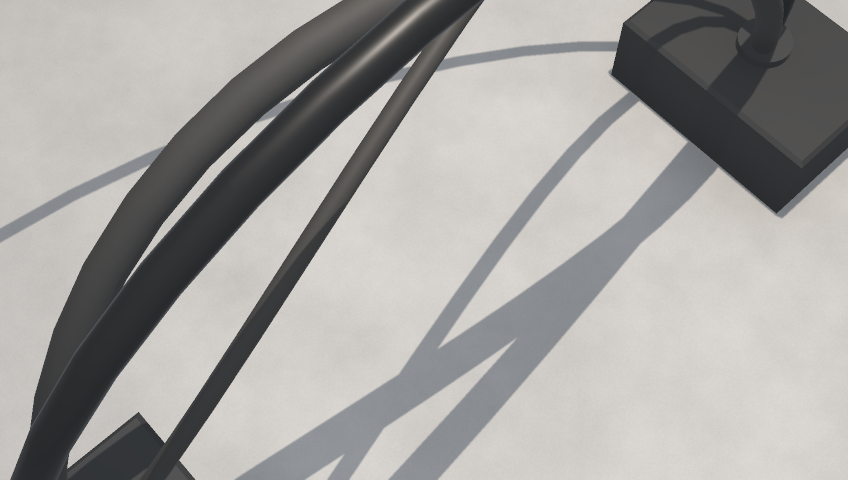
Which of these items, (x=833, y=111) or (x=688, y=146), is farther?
(x=688, y=146)

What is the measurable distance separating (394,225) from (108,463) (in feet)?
0.68

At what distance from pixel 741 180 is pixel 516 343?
14.0 centimetres

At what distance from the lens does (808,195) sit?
578mm

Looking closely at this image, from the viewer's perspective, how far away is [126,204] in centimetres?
29.8

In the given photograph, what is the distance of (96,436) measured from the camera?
52.6 cm

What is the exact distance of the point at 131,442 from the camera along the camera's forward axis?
41.3 cm

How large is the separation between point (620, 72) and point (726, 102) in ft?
0.23

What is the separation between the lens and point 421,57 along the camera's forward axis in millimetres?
296

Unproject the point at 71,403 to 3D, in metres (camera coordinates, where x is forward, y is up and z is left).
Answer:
(0.253, -0.035, 0.075)

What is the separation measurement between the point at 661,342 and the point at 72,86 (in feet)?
1.06

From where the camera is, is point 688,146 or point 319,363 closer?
point 319,363

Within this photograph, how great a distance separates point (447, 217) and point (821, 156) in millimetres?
177

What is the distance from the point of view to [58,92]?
60.8cm

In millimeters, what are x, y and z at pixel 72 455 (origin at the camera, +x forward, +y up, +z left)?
(523, -95, 156)

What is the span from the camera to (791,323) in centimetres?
54.8

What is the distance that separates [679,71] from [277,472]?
0.861 ft

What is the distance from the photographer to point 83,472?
16.07 inches

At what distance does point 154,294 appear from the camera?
24.0 centimetres

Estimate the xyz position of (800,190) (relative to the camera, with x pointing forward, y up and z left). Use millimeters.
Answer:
(574, 24, -183)
